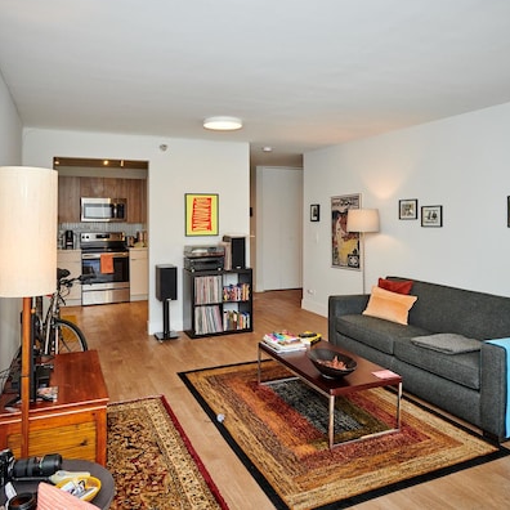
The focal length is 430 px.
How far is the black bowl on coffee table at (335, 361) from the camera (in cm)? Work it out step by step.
Edges: (308, 353), (356, 369)
Actual size ≈ 37.2 cm
Apparent size = √((356 - 308)² + (369 - 353)²) = 51 px
Distance from the camera = focal length × actual size / apparent size = 430 × 37.2 / 51 = 313.6 cm
